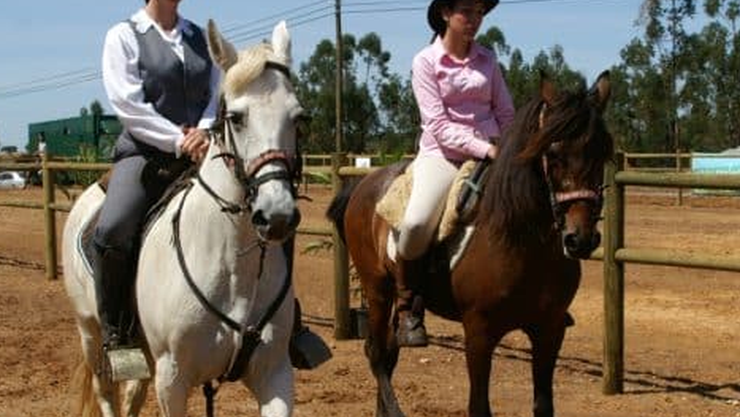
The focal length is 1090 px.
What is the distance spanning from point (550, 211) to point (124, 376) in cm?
203

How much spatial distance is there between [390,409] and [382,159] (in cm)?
827

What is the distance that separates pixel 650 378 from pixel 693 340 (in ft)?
5.41

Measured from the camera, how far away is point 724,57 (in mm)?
59025

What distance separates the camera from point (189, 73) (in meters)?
4.35

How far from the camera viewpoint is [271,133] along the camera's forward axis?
3.52 m

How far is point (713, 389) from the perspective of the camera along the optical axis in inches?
288

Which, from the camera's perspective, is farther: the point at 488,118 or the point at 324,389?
the point at 324,389

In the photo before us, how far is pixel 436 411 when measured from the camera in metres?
6.82

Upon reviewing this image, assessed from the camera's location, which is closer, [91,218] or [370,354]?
[91,218]

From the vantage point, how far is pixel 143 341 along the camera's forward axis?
466cm

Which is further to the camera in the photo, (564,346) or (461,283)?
(564,346)

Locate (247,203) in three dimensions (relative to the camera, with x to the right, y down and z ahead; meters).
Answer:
(-0.41, -0.02, 3.70)

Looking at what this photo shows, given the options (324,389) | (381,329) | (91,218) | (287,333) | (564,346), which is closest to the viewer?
(287,333)

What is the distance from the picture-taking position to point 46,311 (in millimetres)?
11138

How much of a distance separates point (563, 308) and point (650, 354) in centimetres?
367

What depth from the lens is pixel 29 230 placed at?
2248cm

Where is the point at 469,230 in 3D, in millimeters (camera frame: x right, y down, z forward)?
(491, 109, 5361)

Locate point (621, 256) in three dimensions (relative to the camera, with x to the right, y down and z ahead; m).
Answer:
(1.68, 0.32, 7.28)

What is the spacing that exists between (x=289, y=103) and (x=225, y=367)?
100cm

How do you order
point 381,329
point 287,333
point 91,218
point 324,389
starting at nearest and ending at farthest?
point 287,333 < point 91,218 < point 381,329 < point 324,389

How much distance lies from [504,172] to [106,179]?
1828 millimetres

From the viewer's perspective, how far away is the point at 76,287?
5.19 m
